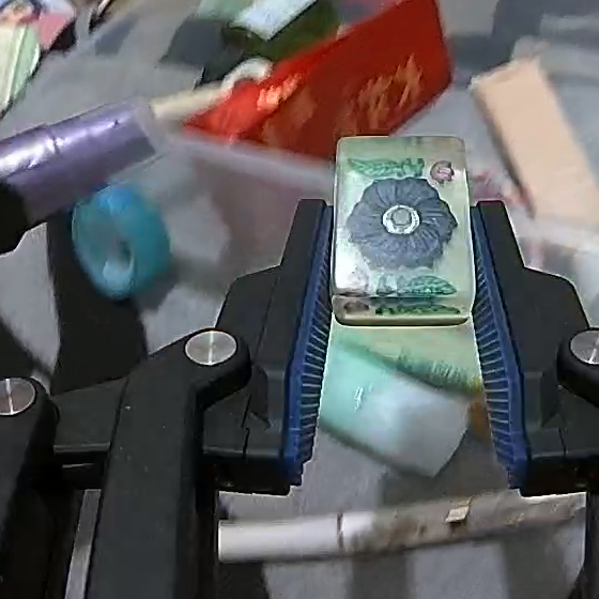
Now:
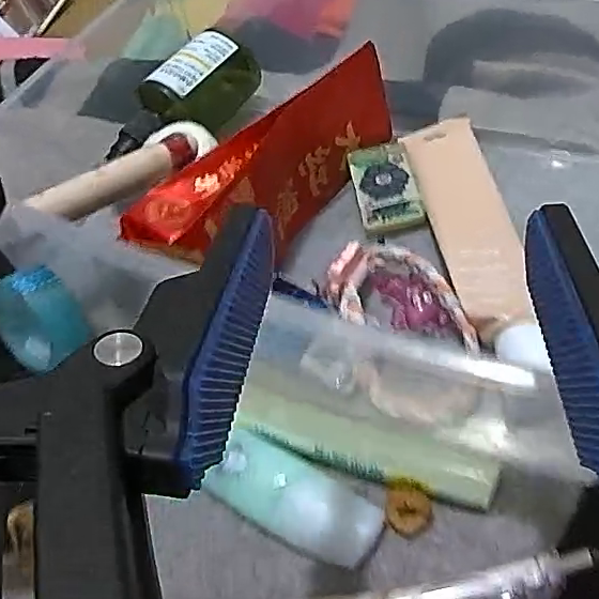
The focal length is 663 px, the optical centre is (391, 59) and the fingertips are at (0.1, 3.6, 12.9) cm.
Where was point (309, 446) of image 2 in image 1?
[394, 353]
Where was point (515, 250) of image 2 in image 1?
[587, 175]
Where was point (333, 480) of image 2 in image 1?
[417, 387]
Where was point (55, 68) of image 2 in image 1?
[129, 20]
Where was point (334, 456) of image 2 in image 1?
[419, 362]
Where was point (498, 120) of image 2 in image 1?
[568, 64]
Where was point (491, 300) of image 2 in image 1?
[569, 215]
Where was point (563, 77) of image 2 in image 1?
out of view
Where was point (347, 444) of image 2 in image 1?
[432, 350]
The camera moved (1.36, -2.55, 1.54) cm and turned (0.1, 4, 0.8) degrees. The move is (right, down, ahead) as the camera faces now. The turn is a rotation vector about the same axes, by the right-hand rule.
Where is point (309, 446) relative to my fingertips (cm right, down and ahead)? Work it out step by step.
In image 1: (394, 353)
Lens distortion: too large to triangulate
Estimated depth: about 17.5 cm
Right of the camera: about -2.5 cm
Down from the camera: about 11.7 cm
From the fingertips = (right, down, depth) - fingertips = (-2.5, 11.7, 17.5) - (0.1, 3.6, 12.9) = (-2.6, 8.1, 4.6) cm
Between the fingers? no
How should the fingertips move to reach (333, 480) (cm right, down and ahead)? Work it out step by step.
In image 1: (417, 387)
Lens distortion: too large to triangulate
Estimated depth: about 16.7 cm
Right of the camera: about -1.7 cm
Down from the camera: about 12.5 cm
From the fingertips = (right, down, depth) - fingertips = (-1.7, 12.5, 16.7) - (0.1, 3.6, 12.9) = (-1.8, 8.9, 3.8) cm
Between the fingers? no
